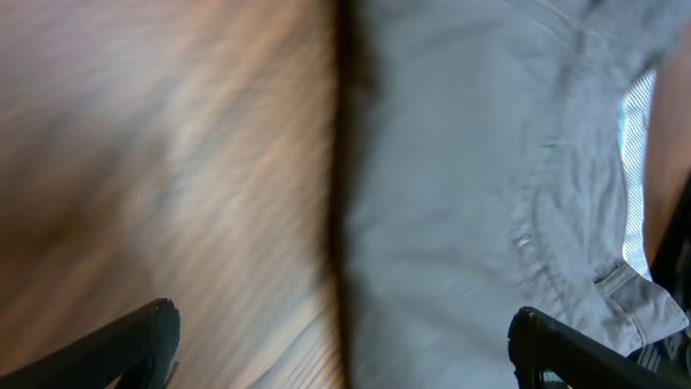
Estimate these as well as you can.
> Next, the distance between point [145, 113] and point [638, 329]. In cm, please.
35.5 cm
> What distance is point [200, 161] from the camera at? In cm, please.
14.1 cm
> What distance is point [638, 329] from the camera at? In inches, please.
10.5 in
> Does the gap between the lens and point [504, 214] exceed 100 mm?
Yep
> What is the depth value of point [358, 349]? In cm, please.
18.4 cm
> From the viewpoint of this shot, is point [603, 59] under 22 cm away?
Nope
